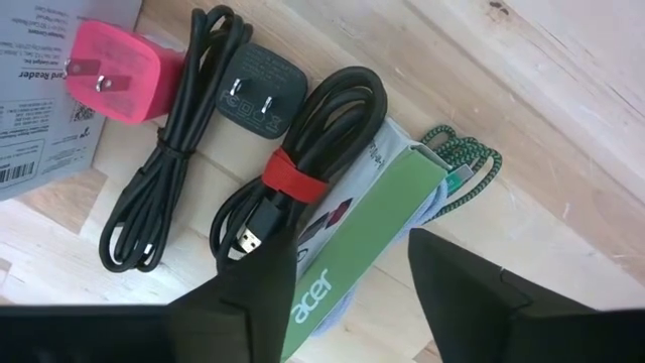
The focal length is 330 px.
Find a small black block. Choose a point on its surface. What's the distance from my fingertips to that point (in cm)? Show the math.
Where the fingertips would meet: pixel (355, 239), depth ≈ 10.9 cm
Small black block: pixel (272, 79), depth ≈ 13.2 cm
Forward = object depth − fingertip depth = 13.2 − 10.9 = 2.3 cm
Right of the fingertips ≈ -3.1 cm
Down from the fingertips ≈ -6.1 cm
Straight-line distance = √(forward² + right² + down²) = √(2.3² + (-3.1)² + (-6.1)²) = 7.2 cm
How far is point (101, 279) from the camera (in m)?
0.207
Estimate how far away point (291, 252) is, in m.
0.092
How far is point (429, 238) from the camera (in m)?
0.096
